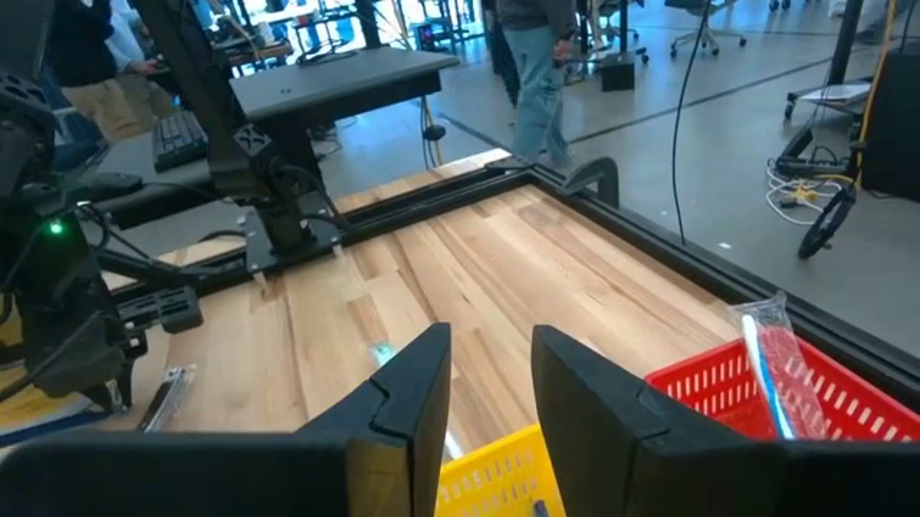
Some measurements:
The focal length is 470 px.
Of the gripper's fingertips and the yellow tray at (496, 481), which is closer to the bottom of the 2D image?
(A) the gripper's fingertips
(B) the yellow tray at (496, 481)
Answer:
B
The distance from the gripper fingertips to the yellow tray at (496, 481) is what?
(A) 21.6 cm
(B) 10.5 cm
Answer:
A
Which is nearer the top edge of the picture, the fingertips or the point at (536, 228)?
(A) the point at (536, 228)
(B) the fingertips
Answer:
A
